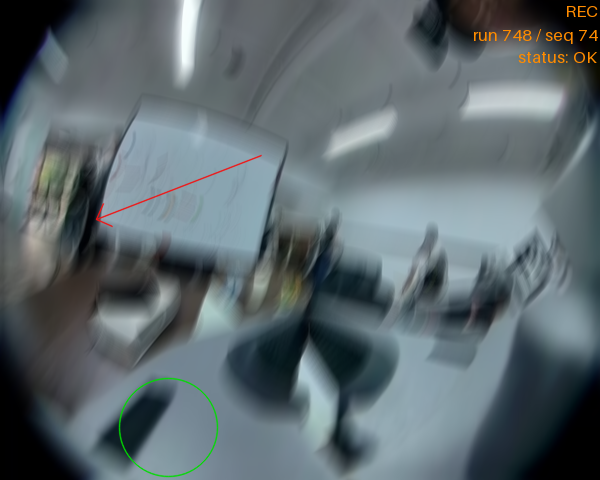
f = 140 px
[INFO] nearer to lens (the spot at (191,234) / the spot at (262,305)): the spot at (262,305)
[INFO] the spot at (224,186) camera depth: 32 inches
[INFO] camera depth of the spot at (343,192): 148 inches
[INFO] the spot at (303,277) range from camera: 147 inches
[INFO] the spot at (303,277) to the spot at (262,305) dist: 127 inches
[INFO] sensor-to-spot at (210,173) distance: 30 inches
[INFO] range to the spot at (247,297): 25 inches
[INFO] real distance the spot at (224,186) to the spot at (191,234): 15 inches
